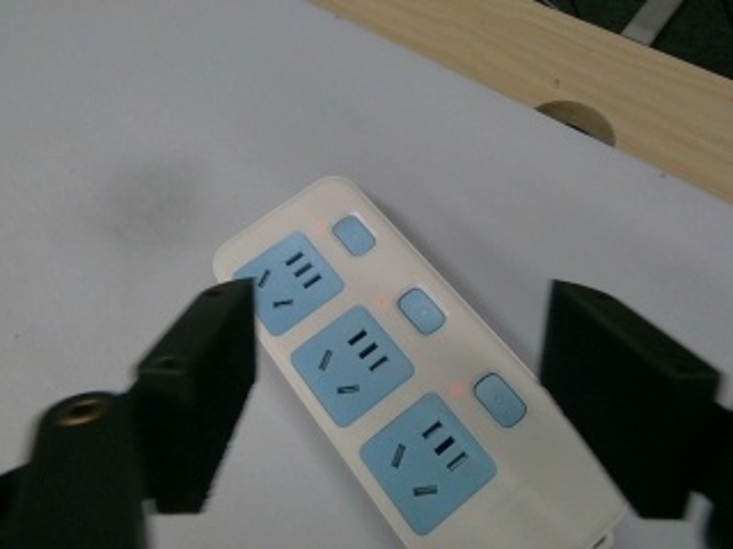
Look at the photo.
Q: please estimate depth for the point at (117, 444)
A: 5.9 centimeters
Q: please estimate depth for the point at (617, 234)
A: 22.7 centimeters
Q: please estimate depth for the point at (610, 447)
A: 8.3 centimeters
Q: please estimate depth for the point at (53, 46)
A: 30.1 centimeters
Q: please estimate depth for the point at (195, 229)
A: 24.0 centimeters
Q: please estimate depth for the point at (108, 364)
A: 21.5 centimeters
